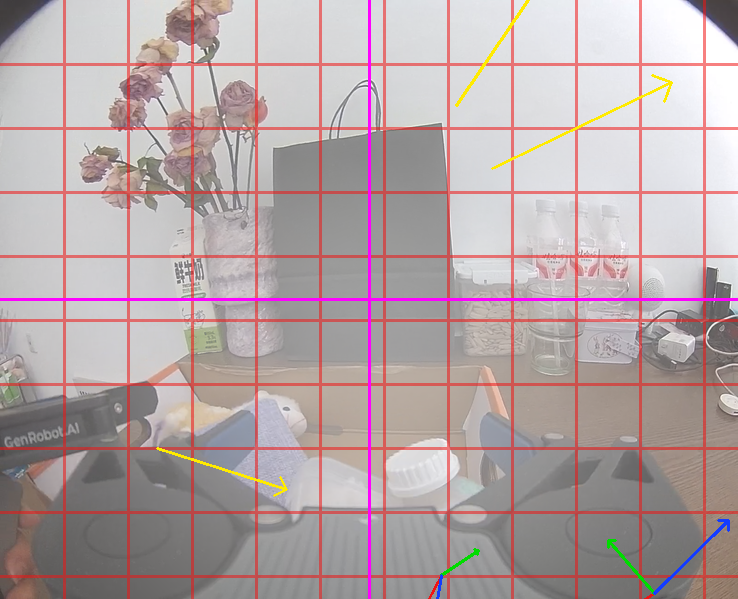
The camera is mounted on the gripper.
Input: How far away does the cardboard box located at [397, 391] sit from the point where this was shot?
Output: 30.6 centimetres
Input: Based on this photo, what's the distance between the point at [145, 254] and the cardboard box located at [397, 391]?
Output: 69.1 centimetres
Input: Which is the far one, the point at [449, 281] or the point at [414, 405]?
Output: the point at [449, 281]
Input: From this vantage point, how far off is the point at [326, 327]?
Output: 50.0 centimetres
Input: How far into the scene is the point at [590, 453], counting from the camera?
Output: 7.5 centimetres
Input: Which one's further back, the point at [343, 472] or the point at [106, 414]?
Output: the point at [343, 472]
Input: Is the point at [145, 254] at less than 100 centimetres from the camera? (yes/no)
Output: yes
